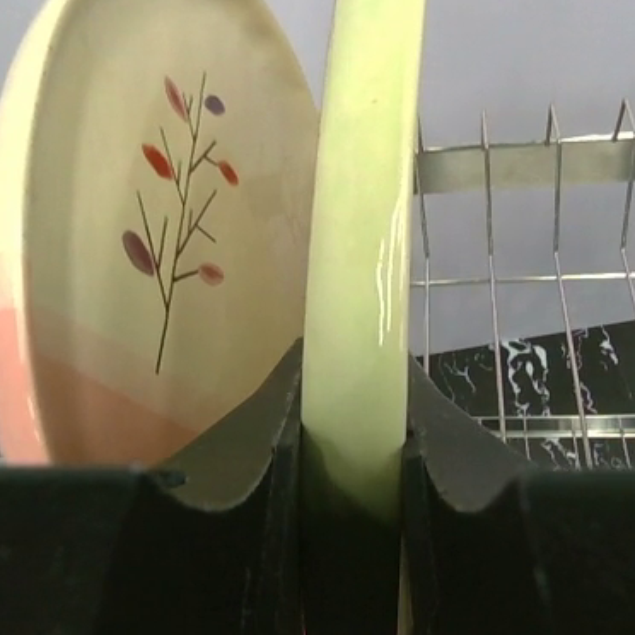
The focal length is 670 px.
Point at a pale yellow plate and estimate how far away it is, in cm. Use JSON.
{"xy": [355, 316], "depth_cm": 9.5}
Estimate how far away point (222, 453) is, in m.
0.083
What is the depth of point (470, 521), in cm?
4.8
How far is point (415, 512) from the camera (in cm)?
8.3
